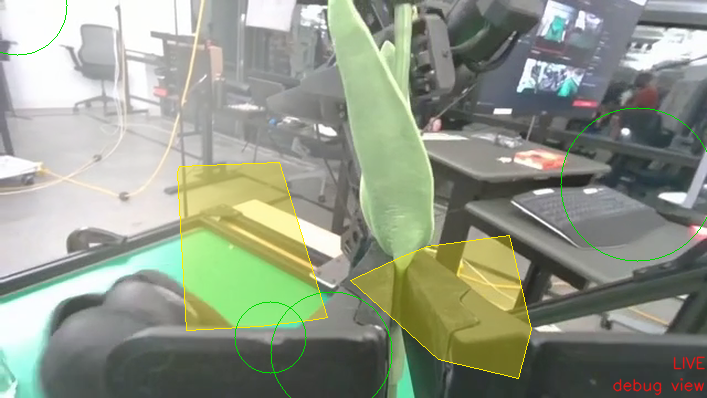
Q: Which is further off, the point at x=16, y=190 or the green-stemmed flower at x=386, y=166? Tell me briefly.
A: It's the point at x=16, y=190.
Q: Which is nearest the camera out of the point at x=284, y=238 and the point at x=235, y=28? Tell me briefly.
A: The point at x=284, y=238 sits closer.
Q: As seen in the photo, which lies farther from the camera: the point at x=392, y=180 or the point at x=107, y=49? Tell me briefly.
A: I think the point at x=107, y=49.
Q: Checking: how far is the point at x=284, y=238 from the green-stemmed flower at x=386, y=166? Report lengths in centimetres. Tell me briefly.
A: They're about 60 cm apart.
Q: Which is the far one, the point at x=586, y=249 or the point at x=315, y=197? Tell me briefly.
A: The more distant is the point at x=315, y=197.
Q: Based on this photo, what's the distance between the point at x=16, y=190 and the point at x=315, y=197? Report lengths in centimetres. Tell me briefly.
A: Estimated: 209 cm.
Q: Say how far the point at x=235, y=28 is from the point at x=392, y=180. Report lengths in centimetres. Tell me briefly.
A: Roughly 414 cm in a straight line.
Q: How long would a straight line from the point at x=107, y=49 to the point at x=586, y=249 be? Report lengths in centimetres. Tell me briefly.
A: That's roughly 545 cm.
